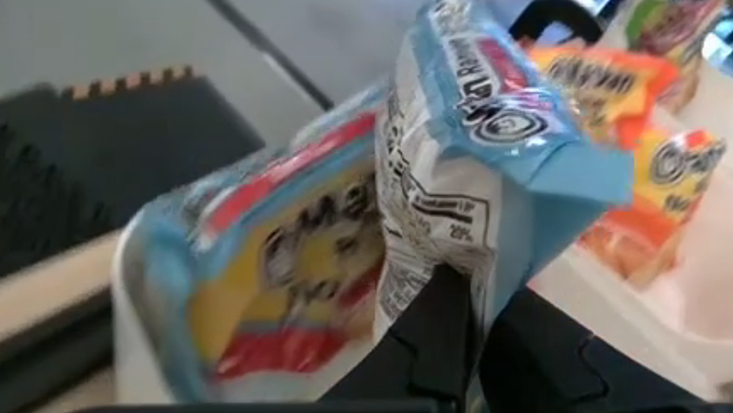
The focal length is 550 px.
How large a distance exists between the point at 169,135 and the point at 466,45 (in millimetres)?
1300

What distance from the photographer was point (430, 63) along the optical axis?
4.49 inches

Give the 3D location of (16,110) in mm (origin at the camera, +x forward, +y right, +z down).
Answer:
(573, -342, -95)

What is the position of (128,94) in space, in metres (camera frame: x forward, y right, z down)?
(1.352, -0.555, -0.264)

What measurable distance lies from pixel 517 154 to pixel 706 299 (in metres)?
0.34

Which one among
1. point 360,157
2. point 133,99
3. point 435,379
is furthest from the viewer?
point 133,99

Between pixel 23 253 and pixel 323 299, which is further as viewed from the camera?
pixel 23 253

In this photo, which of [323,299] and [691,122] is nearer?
[323,299]

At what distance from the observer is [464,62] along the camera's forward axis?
109mm

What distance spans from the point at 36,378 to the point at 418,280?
0.13m

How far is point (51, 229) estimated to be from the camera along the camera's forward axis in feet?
1.68

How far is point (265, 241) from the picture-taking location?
143mm

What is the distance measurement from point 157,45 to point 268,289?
1565 millimetres

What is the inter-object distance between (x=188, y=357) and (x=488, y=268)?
3.56 inches

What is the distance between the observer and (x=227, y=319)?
0.476ft

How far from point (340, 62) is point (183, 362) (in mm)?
1818

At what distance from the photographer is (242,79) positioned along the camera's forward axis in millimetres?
1608

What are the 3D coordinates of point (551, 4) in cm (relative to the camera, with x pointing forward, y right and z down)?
(55.8, 19.4, -21.2)

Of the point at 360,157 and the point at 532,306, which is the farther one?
the point at 360,157

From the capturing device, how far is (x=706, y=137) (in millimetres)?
286

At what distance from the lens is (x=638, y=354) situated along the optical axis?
26.6 centimetres

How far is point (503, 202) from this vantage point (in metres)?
0.08

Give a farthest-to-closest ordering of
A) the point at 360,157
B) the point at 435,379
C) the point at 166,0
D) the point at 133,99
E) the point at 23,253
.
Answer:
the point at 166,0, the point at 133,99, the point at 23,253, the point at 360,157, the point at 435,379
